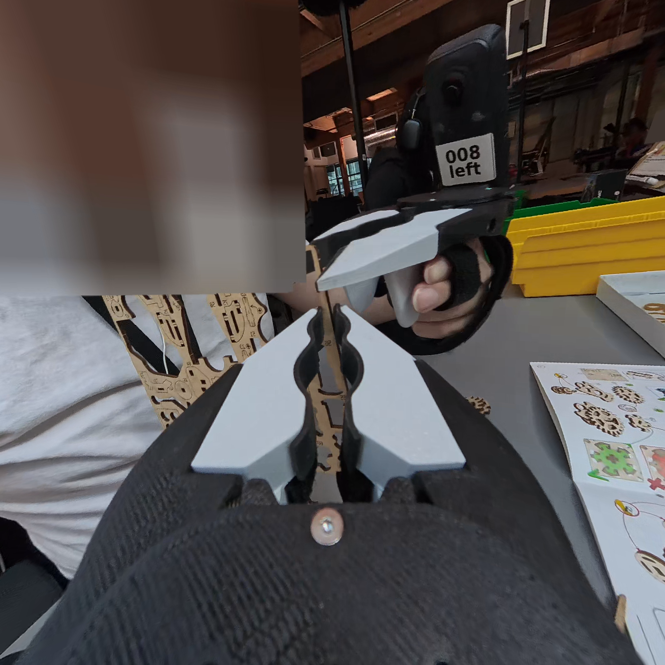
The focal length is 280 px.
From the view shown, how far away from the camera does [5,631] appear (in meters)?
0.282

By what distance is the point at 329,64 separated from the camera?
424.0 cm

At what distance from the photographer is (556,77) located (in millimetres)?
4438

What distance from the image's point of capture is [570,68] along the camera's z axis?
4.333 meters

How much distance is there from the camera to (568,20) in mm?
3949

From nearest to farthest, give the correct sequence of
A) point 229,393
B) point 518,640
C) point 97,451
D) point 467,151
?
1. point 518,640
2. point 229,393
3. point 467,151
4. point 97,451

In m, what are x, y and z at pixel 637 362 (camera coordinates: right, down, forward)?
(0.305, 0.030, 0.279)

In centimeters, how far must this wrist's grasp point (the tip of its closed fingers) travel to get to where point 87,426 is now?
20.8

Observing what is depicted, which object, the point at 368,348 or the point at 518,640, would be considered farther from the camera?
the point at 368,348

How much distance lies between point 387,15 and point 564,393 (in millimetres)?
5631

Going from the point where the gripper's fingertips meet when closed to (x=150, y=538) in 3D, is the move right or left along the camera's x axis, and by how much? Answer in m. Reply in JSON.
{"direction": "left", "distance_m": 0.032}

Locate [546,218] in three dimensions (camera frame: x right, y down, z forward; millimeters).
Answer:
(427, -228, 558)

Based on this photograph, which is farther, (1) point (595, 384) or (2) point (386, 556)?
(1) point (595, 384)

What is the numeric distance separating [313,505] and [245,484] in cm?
1.7

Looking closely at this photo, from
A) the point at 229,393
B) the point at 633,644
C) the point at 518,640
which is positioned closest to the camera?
the point at 518,640

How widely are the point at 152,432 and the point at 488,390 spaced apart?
12.70 inches

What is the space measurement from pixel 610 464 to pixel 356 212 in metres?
1.547

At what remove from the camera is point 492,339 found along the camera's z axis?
0.375m

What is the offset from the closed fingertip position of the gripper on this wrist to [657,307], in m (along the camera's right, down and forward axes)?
(0.416, -0.019, 0.203)

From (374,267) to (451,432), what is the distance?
8.1 centimetres

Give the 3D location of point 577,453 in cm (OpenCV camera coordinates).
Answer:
(17.2, 8.5, 19.6)

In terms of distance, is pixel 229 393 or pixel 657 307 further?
pixel 657 307

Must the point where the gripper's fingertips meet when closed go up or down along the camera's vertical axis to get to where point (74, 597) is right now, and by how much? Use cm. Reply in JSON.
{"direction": "down", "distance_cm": 5.6}

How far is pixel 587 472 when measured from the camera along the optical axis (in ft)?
0.618

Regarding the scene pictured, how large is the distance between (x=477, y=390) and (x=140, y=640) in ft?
1.015

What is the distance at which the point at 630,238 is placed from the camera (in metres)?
0.377

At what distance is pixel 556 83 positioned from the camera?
14.661 feet
